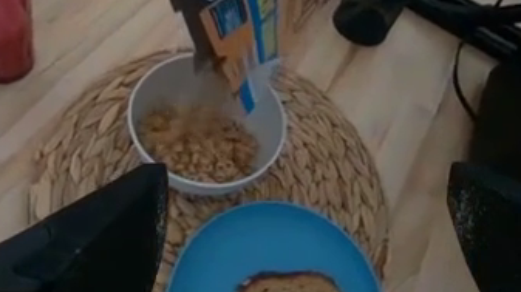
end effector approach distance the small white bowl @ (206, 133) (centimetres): 36.0
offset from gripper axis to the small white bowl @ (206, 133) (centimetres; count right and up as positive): -7.5, -14.5
